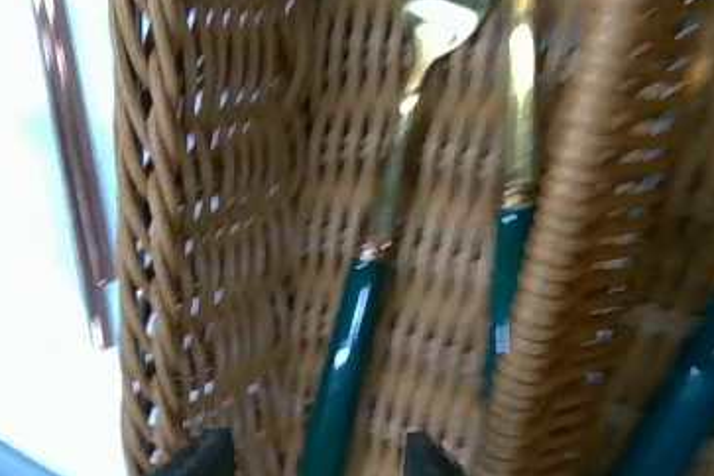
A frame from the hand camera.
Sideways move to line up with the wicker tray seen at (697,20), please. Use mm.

right: 69

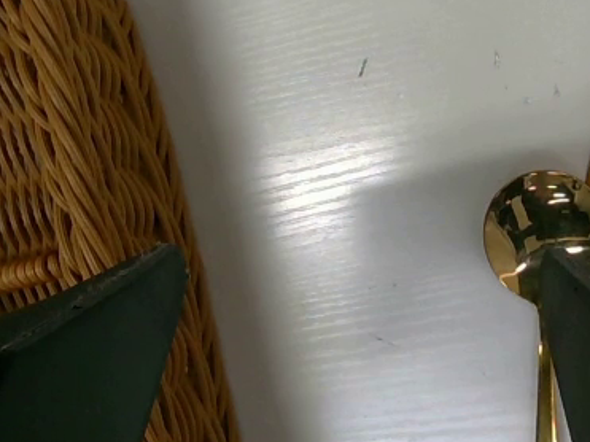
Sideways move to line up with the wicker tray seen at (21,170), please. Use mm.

left: 138

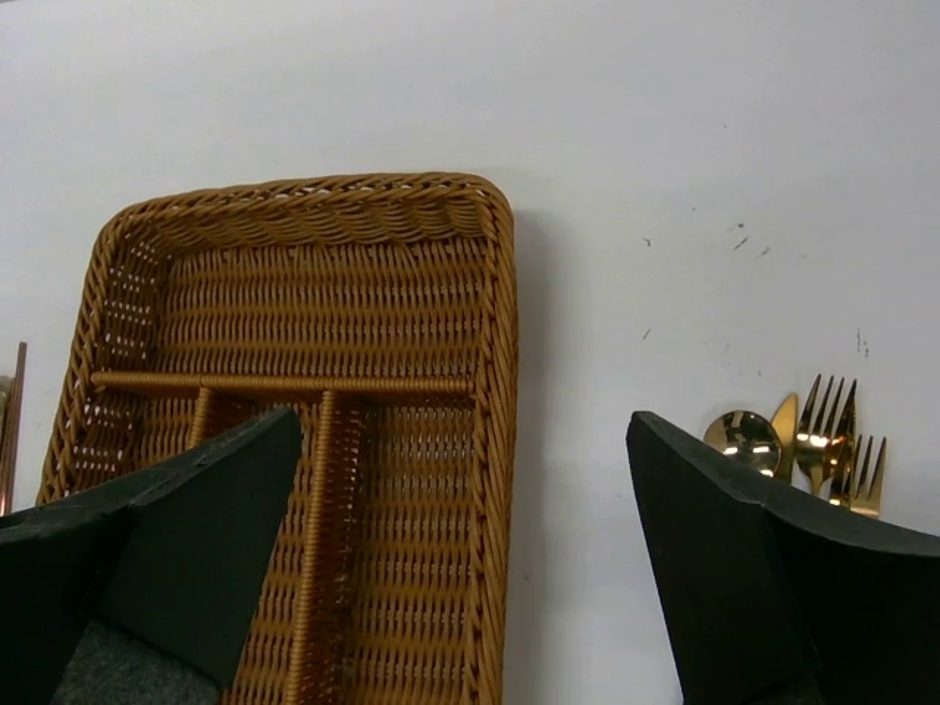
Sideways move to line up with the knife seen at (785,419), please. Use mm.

right: 173

